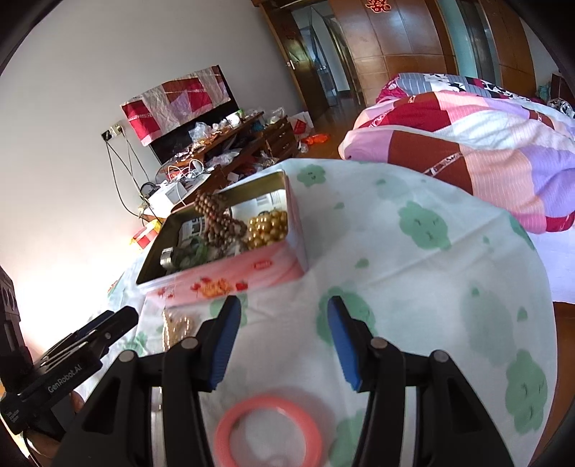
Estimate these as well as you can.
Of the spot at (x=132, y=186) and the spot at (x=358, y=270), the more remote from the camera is the spot at (x=132, y=186).
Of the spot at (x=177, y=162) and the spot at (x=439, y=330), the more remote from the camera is the spot at (x=177, y=162).
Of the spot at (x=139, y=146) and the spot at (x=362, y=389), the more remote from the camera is the spot at (x=139, y=146).
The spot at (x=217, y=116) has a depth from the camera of 59 inches.
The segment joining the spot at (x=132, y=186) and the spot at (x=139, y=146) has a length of 11 inches.
